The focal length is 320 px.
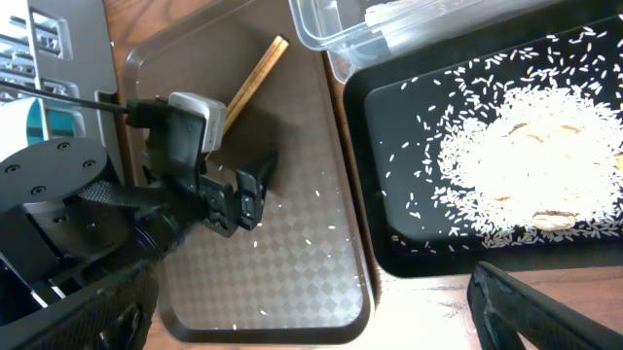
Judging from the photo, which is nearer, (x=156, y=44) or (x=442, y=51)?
(x=442, y=51)

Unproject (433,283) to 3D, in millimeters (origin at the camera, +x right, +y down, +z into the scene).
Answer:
(118, 103, 296)

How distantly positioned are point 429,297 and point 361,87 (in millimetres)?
212

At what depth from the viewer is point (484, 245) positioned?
279 millimetres

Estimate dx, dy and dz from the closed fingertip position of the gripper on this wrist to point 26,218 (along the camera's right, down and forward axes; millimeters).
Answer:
(-147, -11, 69)

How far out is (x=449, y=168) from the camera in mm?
289

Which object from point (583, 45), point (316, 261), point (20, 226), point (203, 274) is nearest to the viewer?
point (20, 226)

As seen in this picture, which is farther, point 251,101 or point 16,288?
point 251,101

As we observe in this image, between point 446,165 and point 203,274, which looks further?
point 203,274

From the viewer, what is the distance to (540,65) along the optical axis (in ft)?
0.851

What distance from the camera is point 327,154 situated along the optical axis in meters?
0.337

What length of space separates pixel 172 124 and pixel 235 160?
0.138m

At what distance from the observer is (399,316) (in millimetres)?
309

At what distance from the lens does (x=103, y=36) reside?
0.474 meters

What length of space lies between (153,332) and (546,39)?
56.8 centimetres

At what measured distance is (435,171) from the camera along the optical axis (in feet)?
0.966

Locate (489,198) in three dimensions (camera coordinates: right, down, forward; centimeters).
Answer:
(15.9, 2.2, 27.6)

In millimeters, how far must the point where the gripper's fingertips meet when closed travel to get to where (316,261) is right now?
255

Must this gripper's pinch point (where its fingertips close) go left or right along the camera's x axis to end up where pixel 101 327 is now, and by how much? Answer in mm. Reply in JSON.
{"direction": "left", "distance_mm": 48}

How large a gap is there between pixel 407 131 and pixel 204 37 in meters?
0.283

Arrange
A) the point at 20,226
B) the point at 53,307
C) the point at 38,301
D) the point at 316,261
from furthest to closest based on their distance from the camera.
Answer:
1. the point at 316,261
2. the point at 38,301
3. the point at 20,226
4. the point at 53,307

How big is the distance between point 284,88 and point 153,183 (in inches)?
6.73

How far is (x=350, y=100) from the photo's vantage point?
310mm

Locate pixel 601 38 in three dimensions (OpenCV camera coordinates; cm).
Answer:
(22.8, -10.5, 24.4)

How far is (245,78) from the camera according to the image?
1.243 feet

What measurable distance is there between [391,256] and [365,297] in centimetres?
5.3

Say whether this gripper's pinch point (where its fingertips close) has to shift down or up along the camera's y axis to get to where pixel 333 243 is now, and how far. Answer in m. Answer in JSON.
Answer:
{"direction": "down", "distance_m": 0.039}
